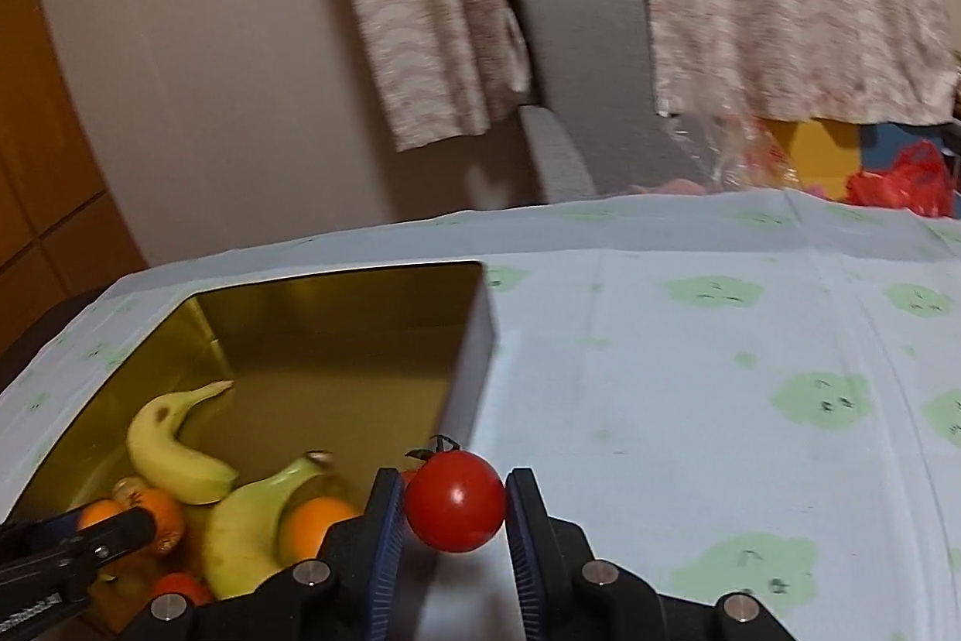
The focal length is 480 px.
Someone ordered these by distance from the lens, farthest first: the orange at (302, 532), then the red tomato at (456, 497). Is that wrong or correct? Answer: Correct.
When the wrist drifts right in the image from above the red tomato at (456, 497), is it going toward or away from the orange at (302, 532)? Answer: Away from.
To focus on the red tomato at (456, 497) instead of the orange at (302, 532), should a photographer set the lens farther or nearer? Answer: Nearer.
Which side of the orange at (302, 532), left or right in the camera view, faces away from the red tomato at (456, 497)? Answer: Left.
